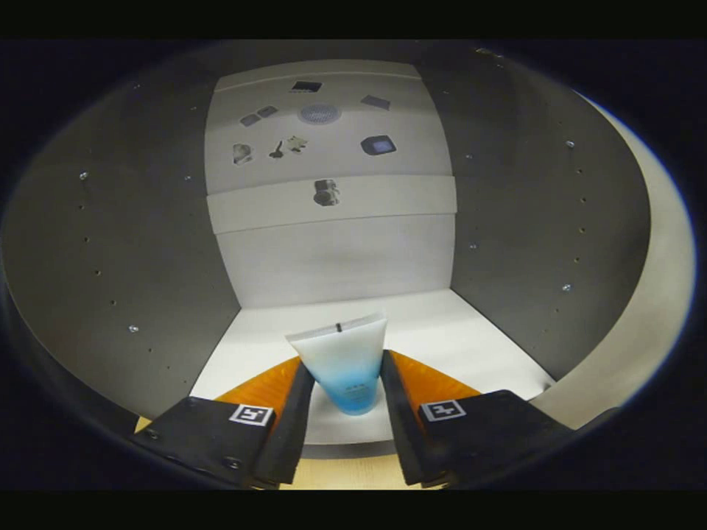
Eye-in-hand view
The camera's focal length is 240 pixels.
farther from camera: the surface at (211, 380) or the pale back wall at (339, 258)? Reply in plain English.
Answer: Given the surface at (211, 380) and the pale back wall at (339, 258), the farther one from the lens is the pale back wall at (339, 258).
farther from camera: the surface at (335, 377) or the white cabinet floor at (450, 330)? Reply in plain English.
Answer: Given the surface at (335, 377) and the white cabinet floor at (450, 330), the farther one from the lens is the white cabinet floor at (450, 330).
farther from camera: the surface at (282, 153) or the surface at (446, 411)? Reply in plain English.
Answer: Given the surface at (282, 153) and the surface at (446, 411), the farther one from the lens is the surface at (282, 153).
farther from camera: the surface at (345, 273) or the surface at (490, 366)? Reply in plain English.
Answer: Given the surface at (345, 273) and the surface at (490, 366), the farther one from the lens is the surface at (345, 273).
The surface at (396, 195) — depth? Reply in plain English.
Answer: The surface at (396, 195) is at a depth of 0.325m.
